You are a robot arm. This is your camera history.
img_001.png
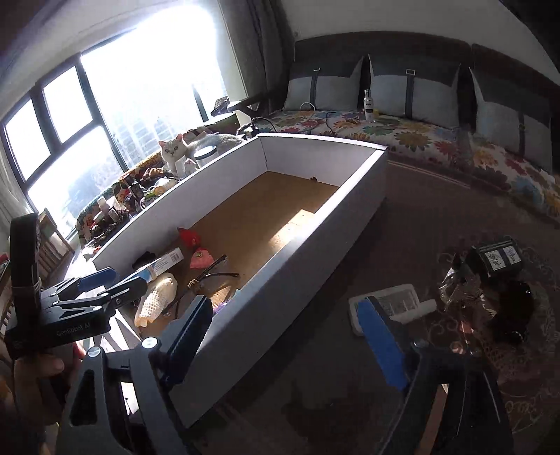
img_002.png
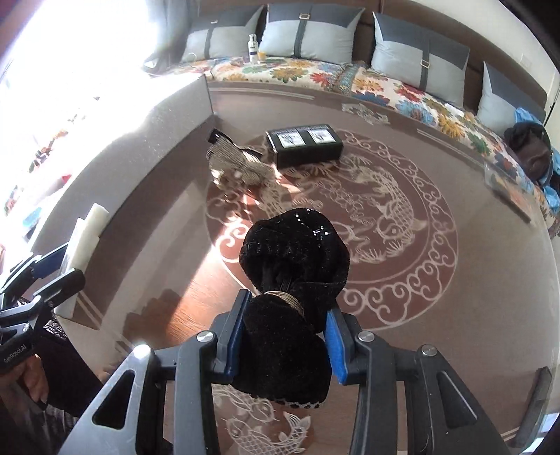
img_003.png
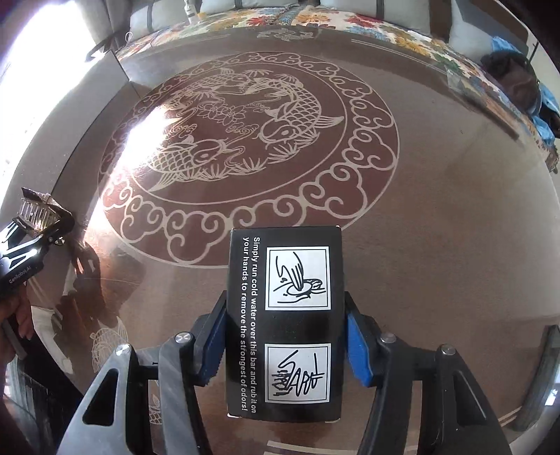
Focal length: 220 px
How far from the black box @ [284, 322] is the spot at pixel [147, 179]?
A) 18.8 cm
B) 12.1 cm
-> A)
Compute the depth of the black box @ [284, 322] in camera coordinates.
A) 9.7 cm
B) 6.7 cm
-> A)
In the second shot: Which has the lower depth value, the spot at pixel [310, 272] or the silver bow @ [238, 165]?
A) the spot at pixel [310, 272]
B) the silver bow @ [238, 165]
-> A)
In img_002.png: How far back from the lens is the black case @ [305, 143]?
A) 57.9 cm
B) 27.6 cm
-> B)
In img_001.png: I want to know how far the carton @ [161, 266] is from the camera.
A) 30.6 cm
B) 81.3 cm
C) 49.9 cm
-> A)
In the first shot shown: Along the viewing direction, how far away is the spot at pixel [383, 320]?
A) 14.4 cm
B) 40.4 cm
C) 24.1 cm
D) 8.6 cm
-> D)
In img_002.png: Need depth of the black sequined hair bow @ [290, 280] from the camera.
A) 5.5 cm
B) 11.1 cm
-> B)
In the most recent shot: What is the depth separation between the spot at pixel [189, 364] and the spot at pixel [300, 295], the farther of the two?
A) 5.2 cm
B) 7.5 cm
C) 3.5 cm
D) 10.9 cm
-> C)
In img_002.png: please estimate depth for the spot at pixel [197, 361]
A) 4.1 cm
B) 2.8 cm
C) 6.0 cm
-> C)
